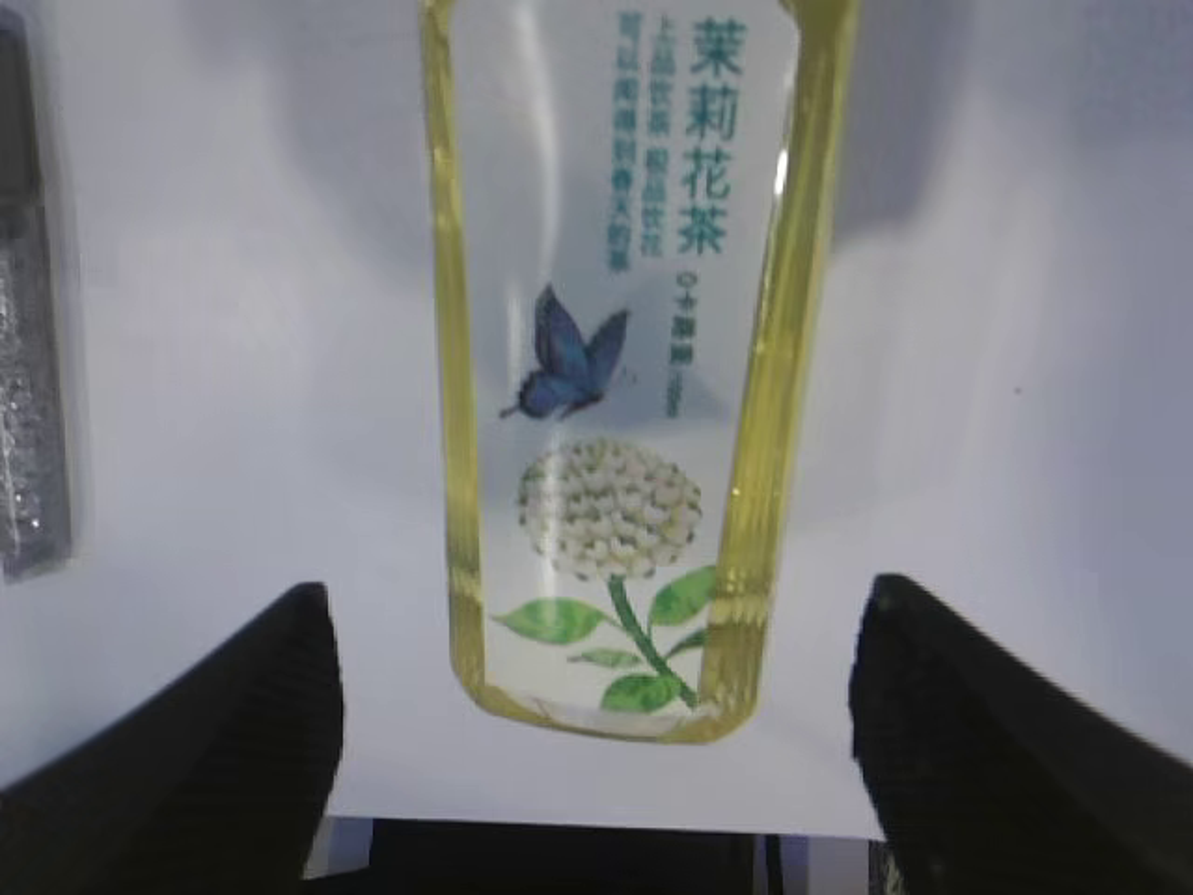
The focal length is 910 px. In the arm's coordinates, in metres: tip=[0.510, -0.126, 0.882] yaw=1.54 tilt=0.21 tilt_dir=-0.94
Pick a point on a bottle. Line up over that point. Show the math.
Bottle: at (614, 357)
Spot straight below the gripper: (611, 507)
Error right in the picture ≈ 0.000 m
Error up in the picture ≈ 0.025 m
Picture right, in the arm's axes = (cos(yaw), sin(yaw)) = (cos(1.54), sin(1.54)) = (0.031, 1.000)
Picture up, in the arm's axes = (-sin(yaw), cos(yaw)) = (-1.000, 0.031)
Move = error right · picture right + error up · picture up = 0.000 · (0.031, 1.000) + 0.025 · (-1.000, 0.031) = (-0.025, 0.001) m
Target = tip + move = (0.510, -0.126) + (-0.025, 0.001) = (0.485, -0.125) m
Length of the move = √((-0.025)² + 0.001²) = 0.025 m
Lined up before moving (within 0.02 m)? 0.025 ≥ 0.02, so no
